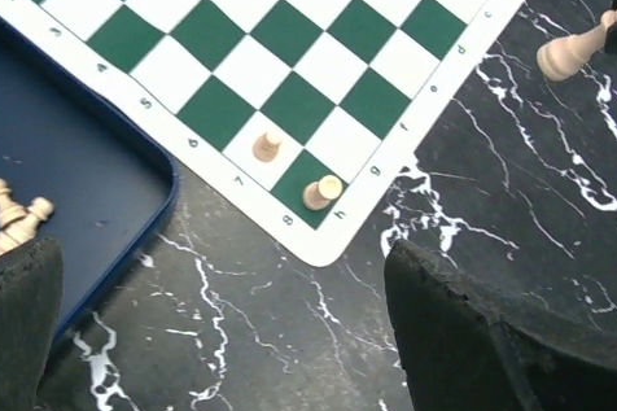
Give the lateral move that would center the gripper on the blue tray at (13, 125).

4.9 in left

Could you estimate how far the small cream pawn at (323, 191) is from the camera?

around 12.4 in

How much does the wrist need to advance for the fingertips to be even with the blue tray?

around 6.1 in

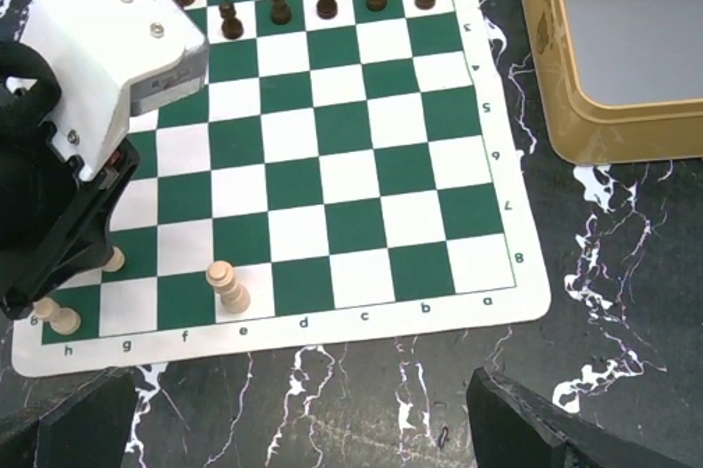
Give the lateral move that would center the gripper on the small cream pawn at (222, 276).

1.9 in left

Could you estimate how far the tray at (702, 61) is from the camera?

around 16.3 in

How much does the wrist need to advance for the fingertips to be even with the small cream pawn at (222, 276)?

around 5.8 in

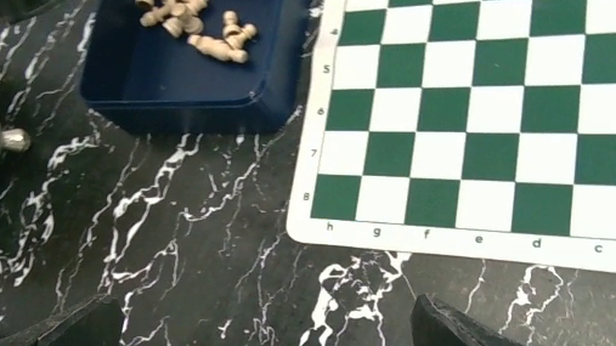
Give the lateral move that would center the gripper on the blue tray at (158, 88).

4.5 in left

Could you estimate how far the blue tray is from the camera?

around 19.9 in

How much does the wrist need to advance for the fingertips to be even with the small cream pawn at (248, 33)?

around 14.4 in

